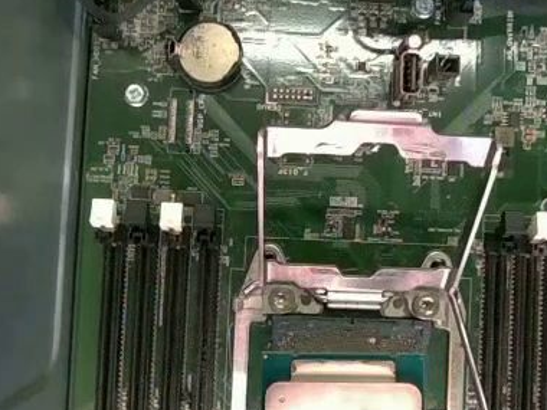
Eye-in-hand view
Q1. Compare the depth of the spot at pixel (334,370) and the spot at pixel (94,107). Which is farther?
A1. The spot at pixel (94,107)

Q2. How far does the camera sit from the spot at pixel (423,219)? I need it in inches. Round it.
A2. 7in

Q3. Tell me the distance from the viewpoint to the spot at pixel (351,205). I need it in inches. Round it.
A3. 7in

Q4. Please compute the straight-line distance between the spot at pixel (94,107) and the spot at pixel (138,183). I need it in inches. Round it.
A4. 1in

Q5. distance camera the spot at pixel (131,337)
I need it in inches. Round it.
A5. 7in

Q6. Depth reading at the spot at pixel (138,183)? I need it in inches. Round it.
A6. 8in

